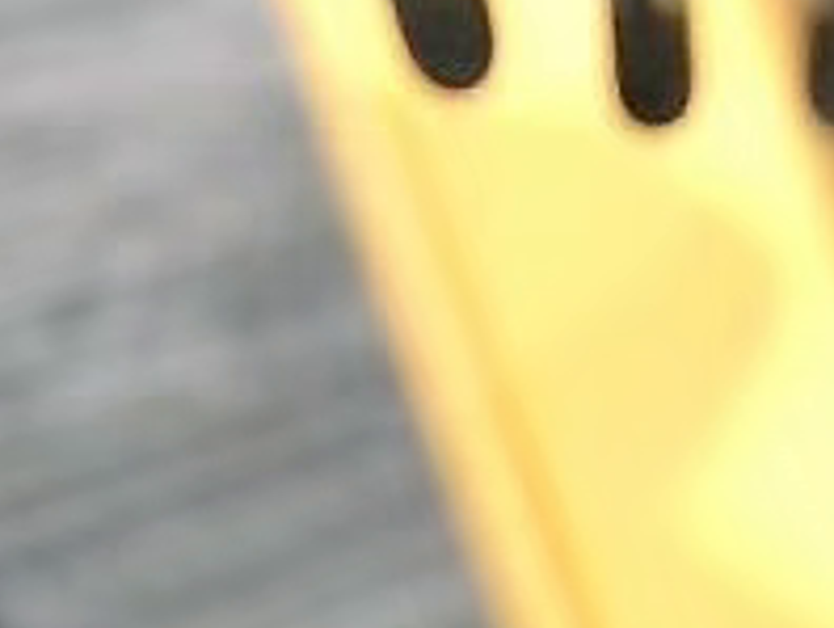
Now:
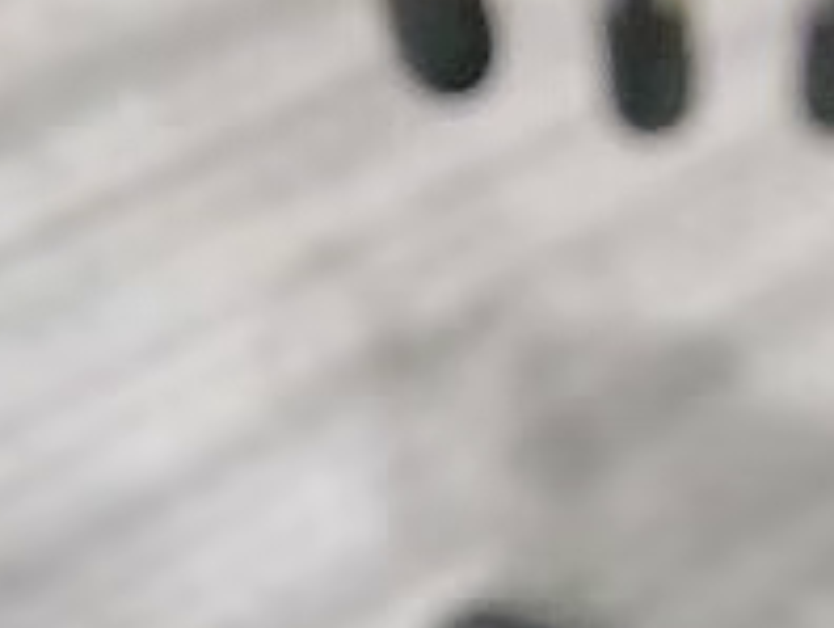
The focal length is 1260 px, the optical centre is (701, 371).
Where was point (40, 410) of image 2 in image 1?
out of view
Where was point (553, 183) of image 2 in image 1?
out of view
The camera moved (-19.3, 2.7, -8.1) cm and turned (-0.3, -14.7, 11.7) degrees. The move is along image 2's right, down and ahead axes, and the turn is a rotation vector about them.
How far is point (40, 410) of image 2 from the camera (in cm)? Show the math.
Same point in image 1: out of view, so can't triangulate
Depth ≈ 55.7 cm
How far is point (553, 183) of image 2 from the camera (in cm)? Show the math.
Same point in image 1: out of view, so can't triangulate
Depth ≈ 62.0 cm
